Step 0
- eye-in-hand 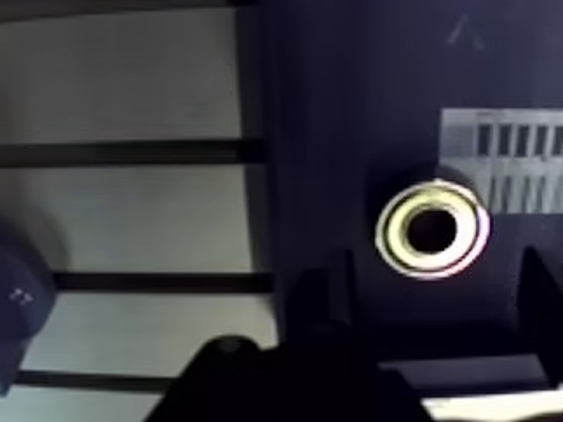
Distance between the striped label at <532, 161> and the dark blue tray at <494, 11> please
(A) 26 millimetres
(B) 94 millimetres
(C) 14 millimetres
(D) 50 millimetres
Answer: (D)
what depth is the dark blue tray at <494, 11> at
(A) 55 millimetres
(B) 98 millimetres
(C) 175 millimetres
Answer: (C)
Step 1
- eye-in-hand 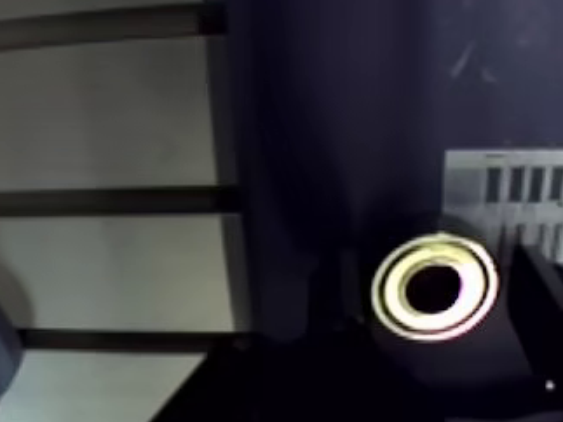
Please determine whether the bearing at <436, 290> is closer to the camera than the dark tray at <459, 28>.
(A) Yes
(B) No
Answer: (B)
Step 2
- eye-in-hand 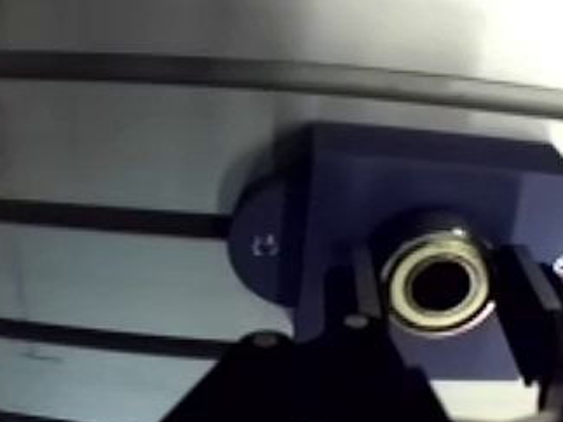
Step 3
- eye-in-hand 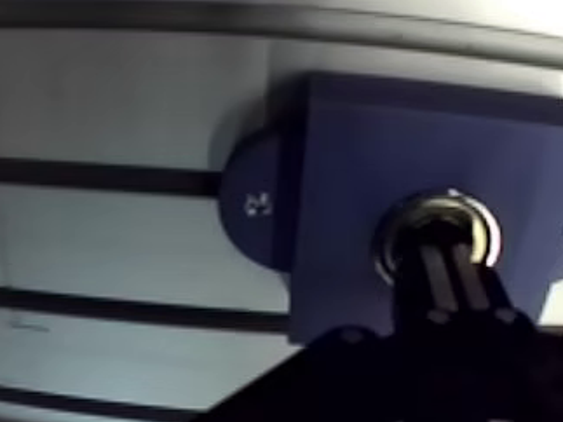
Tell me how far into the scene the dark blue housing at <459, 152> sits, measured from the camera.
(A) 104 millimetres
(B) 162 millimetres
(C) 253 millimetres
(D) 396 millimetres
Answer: (B)
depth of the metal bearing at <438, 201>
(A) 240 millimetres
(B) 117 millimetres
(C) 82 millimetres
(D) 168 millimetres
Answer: (D)
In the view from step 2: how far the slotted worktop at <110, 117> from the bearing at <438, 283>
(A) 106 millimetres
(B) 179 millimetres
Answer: (A)
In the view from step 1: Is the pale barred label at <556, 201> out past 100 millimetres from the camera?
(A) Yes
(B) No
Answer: (A)
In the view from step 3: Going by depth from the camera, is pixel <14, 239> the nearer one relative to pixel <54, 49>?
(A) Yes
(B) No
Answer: (B)
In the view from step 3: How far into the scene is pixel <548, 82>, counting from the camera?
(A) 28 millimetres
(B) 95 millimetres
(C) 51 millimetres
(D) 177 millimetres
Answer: (D)
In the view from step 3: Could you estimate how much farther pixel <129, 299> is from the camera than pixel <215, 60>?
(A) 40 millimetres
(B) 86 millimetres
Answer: (A)
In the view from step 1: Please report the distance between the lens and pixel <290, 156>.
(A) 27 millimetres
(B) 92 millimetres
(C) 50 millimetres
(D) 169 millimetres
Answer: (D)
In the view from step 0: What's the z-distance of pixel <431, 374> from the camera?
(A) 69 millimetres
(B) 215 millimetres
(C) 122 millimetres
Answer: (B)
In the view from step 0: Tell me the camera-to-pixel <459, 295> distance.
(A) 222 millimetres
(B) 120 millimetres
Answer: (A)
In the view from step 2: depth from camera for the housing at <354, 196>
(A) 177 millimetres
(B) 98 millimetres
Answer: (A)
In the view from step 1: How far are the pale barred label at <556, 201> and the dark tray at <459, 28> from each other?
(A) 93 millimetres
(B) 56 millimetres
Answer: (B)
